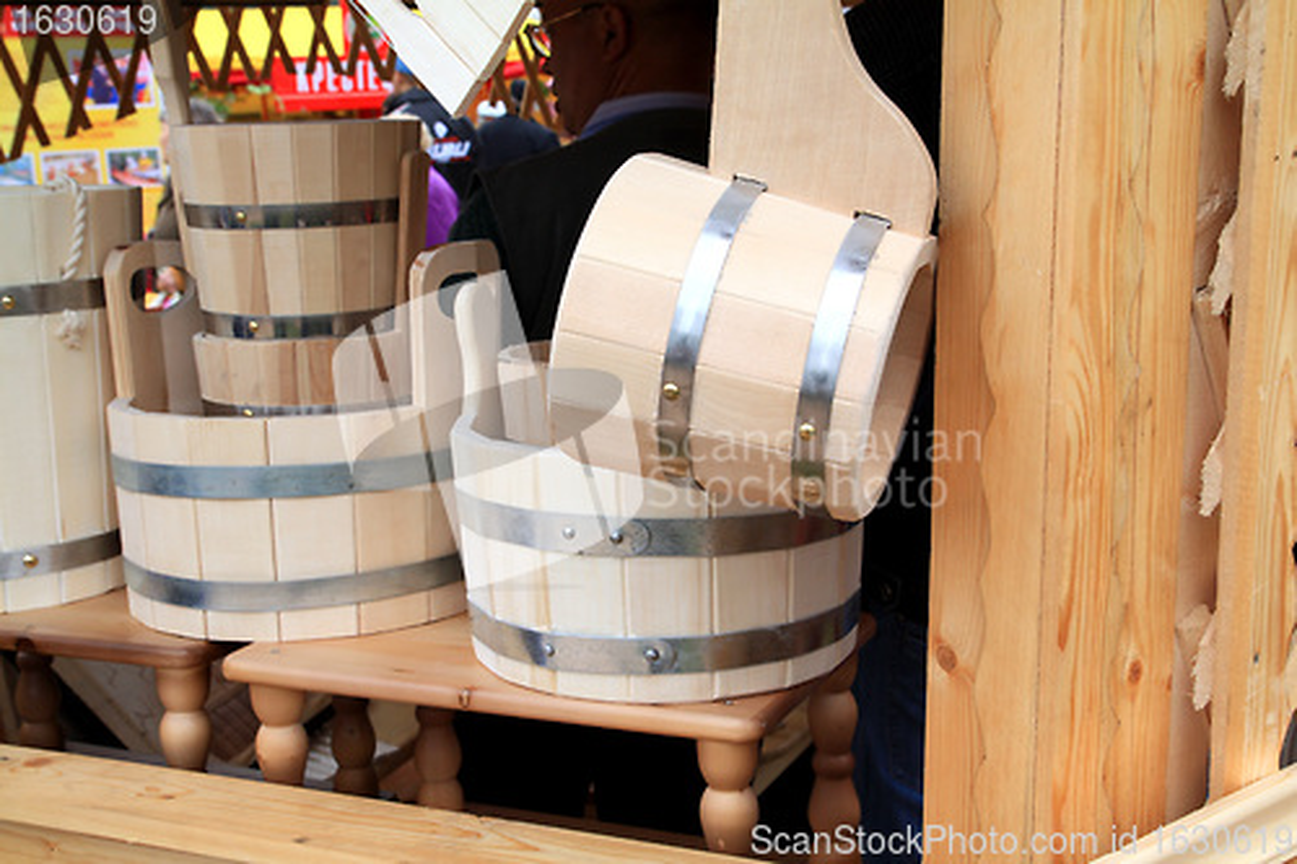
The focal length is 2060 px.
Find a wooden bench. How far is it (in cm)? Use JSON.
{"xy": [478, 688], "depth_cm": 167.4}
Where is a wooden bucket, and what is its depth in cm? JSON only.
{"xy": [629, 564], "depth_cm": 161.3}
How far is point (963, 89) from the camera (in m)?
1.402
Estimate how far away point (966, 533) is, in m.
1.447
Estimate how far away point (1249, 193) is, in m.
1.433
